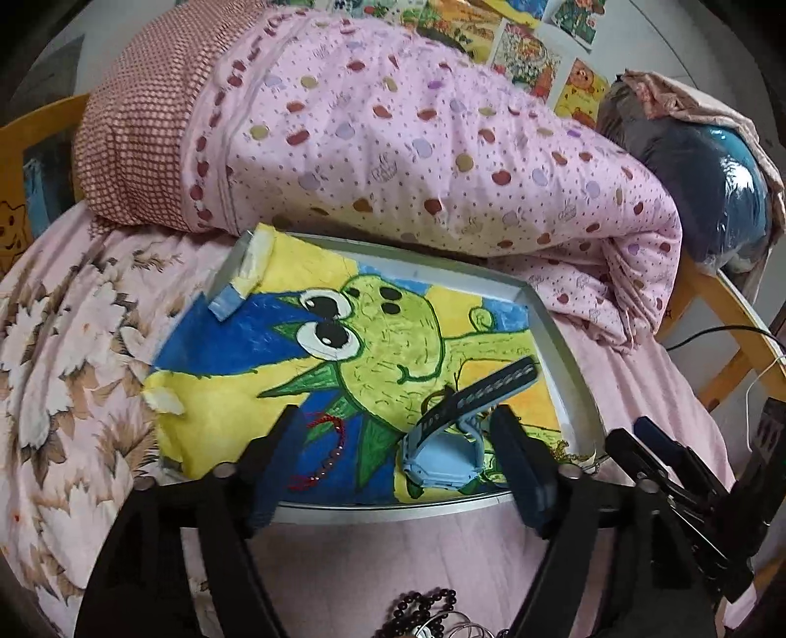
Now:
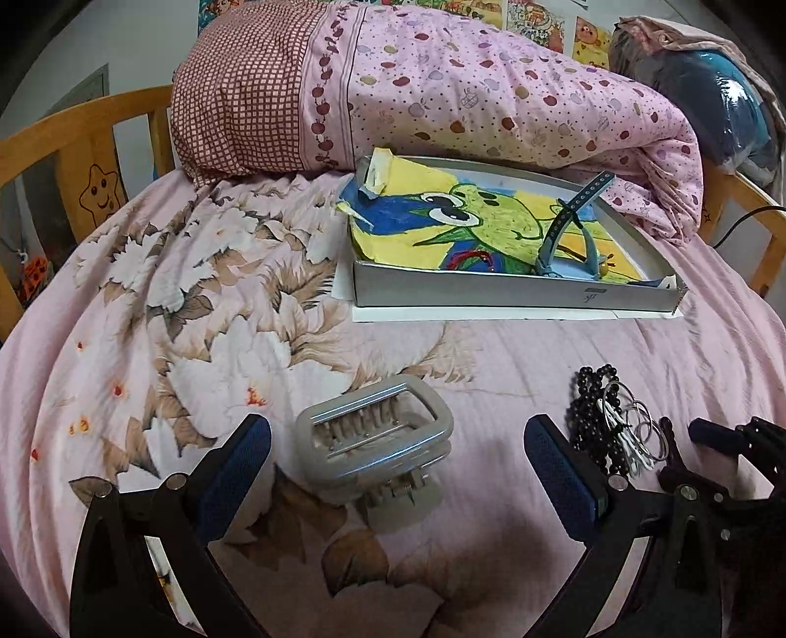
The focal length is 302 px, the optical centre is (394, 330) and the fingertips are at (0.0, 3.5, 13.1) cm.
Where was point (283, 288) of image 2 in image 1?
[119, 445]
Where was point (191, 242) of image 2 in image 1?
[59, 342]
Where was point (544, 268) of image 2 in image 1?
[406, 458]
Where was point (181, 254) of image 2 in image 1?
[47, 364]
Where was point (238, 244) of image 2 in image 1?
[96, 354]
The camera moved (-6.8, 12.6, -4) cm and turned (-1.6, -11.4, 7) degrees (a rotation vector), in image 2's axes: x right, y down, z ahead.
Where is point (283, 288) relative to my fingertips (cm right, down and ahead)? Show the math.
Match in image 1: (119, 445)
Lens distortion: too large to triangulate
Depth by eye ≈ 20.5 cm
Right of the camera ≈ -8.0 cm
Down from the camera ≈ -3.1 cm
From the fingertips = (right, down, depth) − fingertips = (-8.0, -3.1, 20.5) − (0.0, 3.5, 13.1) = (-8.0, -6.6, 7.4) cm
Between the fingers? no
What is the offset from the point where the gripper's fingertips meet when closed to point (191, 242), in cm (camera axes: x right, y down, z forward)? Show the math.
Match in image 1: (59, 342)
Lens distortion: too large to triangulate
Depth by eye ≈ 23.6 cm
Right of the camera ≈ -19.7 cm
Down from the camera ≈ -8.6 cm
From the fingertips = (right, down, depth) − fingertips = (-19.7, -8.6, 23.6) − (0.0, 3.5, 13.1) = (-19.7, -12.1, 10.5) cm
Between the fingers? no
